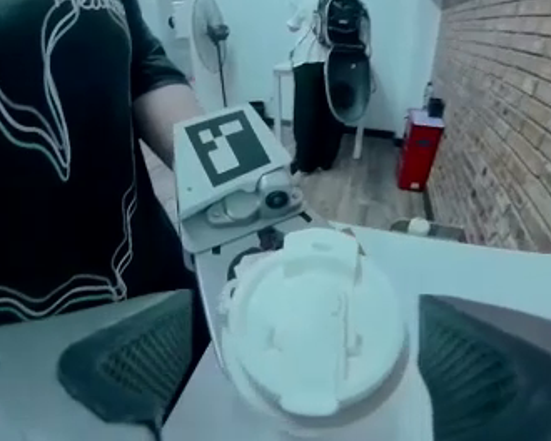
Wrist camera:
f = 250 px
(1) Who's farther from the camera here, the spot at x=439, y=82 or the spot at x=510, y=49?
Solution: The spot at x=439, y=82.
(2) Depth reading at the spot at x=184, y=174, in meters? No need to be exact.
Solution: 0.2 m.
(3) Which one is more distant from the lens: the spot at x=468, y=86 or the spot at x=241, y=4?
Solution: The spot at x=241, y=4.
(4) please estimate depth for the spot at x=394, y=10
Use meters. No need to be exact.
Solution: 1.4 m.
(5) how far is the spot at x=439, y=82 from the spot at x=184, y=174 in real life
Use meters. No need to be exact.
Solution: 1.9 m.
